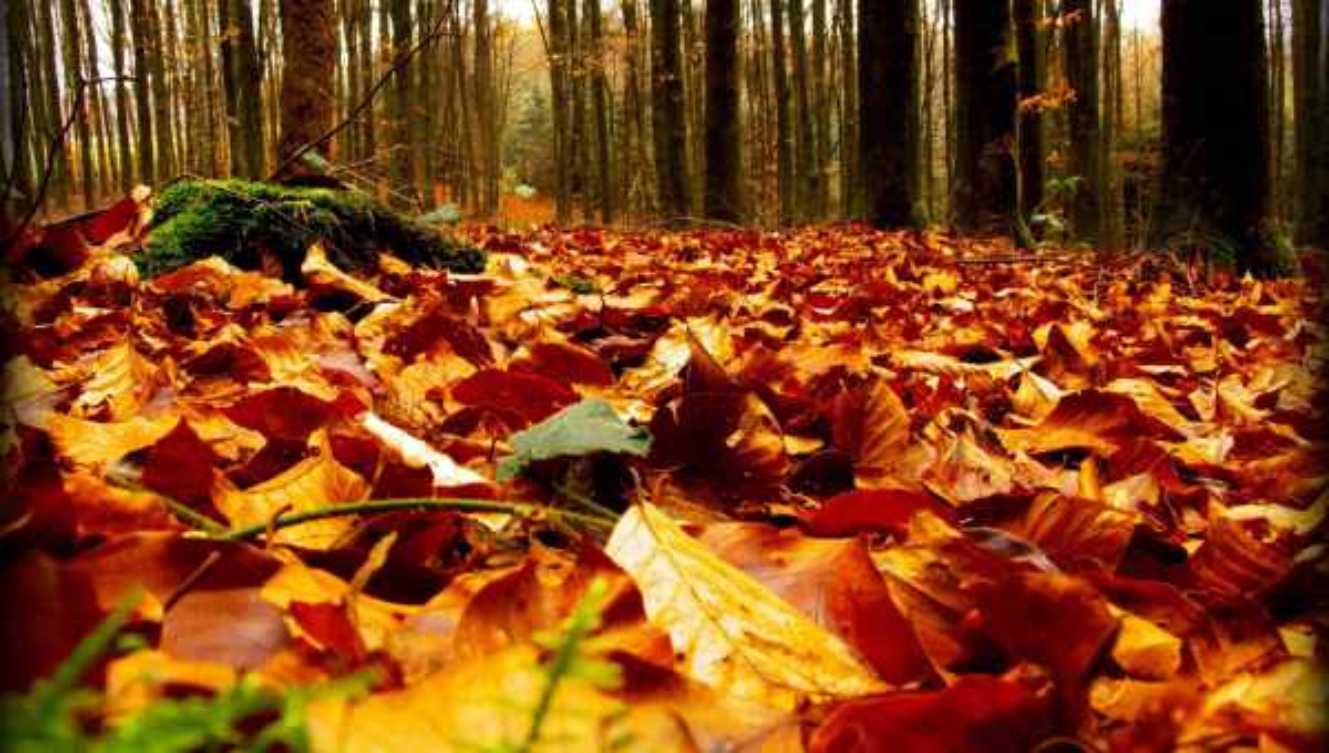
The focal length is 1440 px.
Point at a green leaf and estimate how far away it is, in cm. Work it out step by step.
Pixel: (574, 437)
Edges: (499, 463), (645, 428)
Apparent size = √((645 - 499)² + (463 - 428)²) = 150 px
Actual size ≈ 5.5 cm
Depth = focal length · actual size / apparent size = 1440 · 5.5 / 150 = 52.8 cm
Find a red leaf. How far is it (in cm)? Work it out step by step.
Pixel: (871, 512)
Edges: (802, 521), (953, 508)
Apparent size = √((953 - 802)² + (521 - 508)²) = 152 px
Actual size ≈ 5.5 cm
Depth = focal length · actual size / apparent size = 1440 · 5.5 / 152 = 52.1 cm
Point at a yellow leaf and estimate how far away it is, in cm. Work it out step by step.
Pixel: (732, 621)
Edges: (614, 534), (851, 696)
Apparent size = √((851 - 614)² + (696 - 534)²) = 287 px
Actual size ≈ 8.4 cm
Depth = focal length · actual size / apparent size = 1440 · 8.4 / 287 = 42.1 cm
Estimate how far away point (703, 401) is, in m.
0.59
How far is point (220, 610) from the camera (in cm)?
39.9
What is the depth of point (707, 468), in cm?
58.8
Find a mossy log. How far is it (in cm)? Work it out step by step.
Pixel: (286, 229)
Edges: (153, 220), (481, 251)
Apparent size = √((481 - 153)² + (251 - 220)²) = 329 px
Actual size ≈ 29.2 cm
Depth = focal length · actual size / apparent size = 1440 · 29.2 / 329 = 127.8 cm
